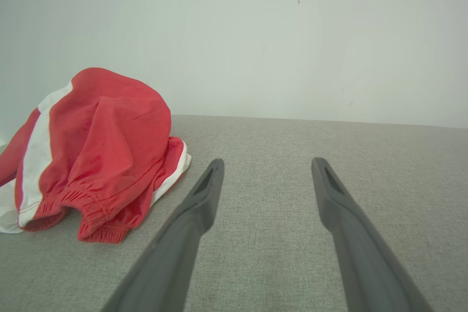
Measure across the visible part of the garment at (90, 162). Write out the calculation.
Real size ~ 21.4 cm
Opposite edges: (30, 231), (154, 90)
Size in the image = sqrt((154 - 30)**2 + (231 - 90)**2) = 188 px
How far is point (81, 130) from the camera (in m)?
0.24
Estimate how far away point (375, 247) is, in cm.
6.5
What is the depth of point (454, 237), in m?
0.23
